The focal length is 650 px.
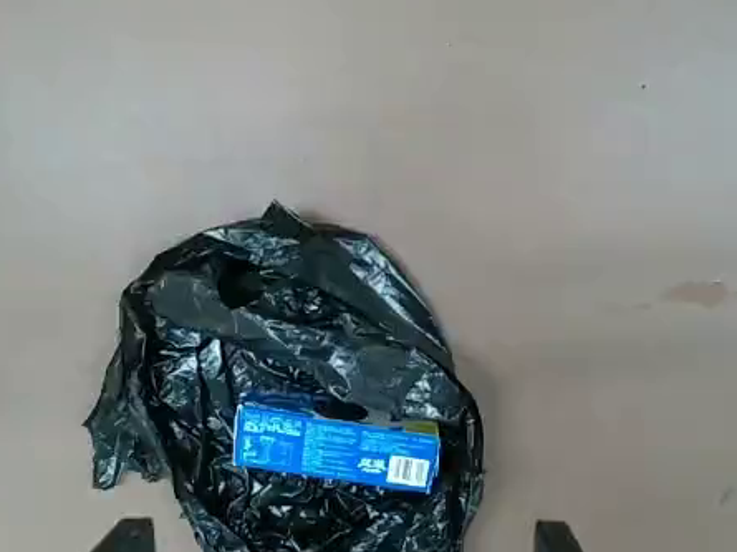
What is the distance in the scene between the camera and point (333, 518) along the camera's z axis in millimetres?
608

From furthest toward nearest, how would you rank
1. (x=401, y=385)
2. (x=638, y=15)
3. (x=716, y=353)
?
1. (x=716, y=353)
2. (x=638, y=15)
3. (x=401, y=385)

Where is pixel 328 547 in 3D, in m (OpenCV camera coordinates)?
(-0.037, 0.254, 0.584)

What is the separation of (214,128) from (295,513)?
1.203ft

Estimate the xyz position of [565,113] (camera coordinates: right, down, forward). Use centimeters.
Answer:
(17.2, -14.1, 56.7)

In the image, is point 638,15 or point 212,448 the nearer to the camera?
point 638,15

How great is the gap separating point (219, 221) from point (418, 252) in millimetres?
181

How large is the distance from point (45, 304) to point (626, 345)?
0.54m

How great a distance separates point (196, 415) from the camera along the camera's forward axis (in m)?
0.60

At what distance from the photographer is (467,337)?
595 mm

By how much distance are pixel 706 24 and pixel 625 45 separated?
2.78 inches

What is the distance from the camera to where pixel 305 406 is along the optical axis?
567 mm

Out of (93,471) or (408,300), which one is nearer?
(408,300)

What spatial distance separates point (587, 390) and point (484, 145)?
248 mm

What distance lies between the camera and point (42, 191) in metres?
0.59

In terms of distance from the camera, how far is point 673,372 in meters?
0.59

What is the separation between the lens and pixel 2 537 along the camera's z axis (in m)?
0.63

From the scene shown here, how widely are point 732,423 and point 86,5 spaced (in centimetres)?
69.8

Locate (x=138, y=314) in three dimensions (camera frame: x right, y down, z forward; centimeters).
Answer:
(-20.2, 3.4, 56.7)

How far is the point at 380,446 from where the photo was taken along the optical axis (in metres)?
0.55

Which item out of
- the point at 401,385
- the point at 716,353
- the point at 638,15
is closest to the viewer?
the point at 401,385

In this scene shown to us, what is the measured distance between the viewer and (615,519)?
24.20 inches

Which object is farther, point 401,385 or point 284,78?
point 284,78
